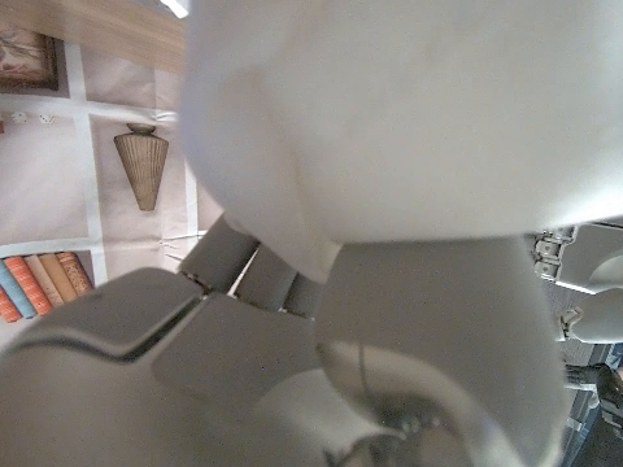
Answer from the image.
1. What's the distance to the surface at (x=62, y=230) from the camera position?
Approximately 497 mm.
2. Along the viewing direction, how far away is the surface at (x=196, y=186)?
Approximately 572 mm.
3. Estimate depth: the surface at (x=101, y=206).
Approximately 514 mm.
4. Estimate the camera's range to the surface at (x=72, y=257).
Approximately 511 mm.
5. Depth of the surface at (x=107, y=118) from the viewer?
Approximately 486 mm.
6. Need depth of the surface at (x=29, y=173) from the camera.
Approximately 460 mm.
